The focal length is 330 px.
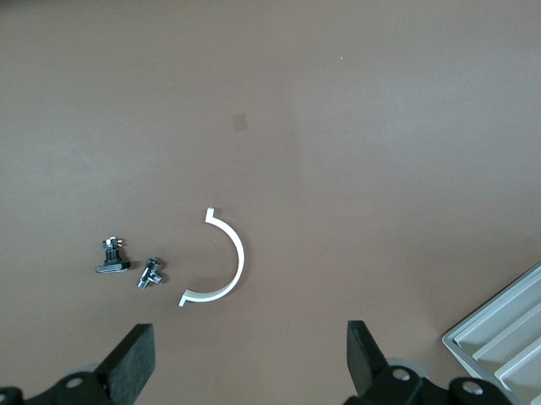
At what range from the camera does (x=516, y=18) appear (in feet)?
1.88

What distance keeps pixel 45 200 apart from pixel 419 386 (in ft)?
2.33

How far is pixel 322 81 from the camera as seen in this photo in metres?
0.59

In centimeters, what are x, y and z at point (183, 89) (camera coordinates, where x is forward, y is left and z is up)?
(59.3, 16.2, 21.2)

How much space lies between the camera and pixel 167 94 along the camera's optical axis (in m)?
0.59

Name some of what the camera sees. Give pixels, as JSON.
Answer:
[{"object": "white half-ring", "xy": [241, 260]}]

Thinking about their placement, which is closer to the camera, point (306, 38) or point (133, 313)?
point (306, 38)

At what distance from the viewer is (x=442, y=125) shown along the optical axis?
59.3cm

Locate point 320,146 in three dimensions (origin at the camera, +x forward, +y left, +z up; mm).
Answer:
(601, -87, 110)

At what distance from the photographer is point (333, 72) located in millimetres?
587

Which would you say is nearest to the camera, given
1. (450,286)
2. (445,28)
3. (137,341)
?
(137,341)

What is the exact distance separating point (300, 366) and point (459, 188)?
18.00 inches

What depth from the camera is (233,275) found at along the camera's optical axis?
0.63 metres

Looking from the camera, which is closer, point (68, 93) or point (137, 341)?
point (137, 341)

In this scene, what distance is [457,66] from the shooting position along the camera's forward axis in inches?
22.92

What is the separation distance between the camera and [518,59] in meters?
0.58

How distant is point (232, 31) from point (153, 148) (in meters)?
0.26

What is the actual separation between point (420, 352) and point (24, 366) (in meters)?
0.79
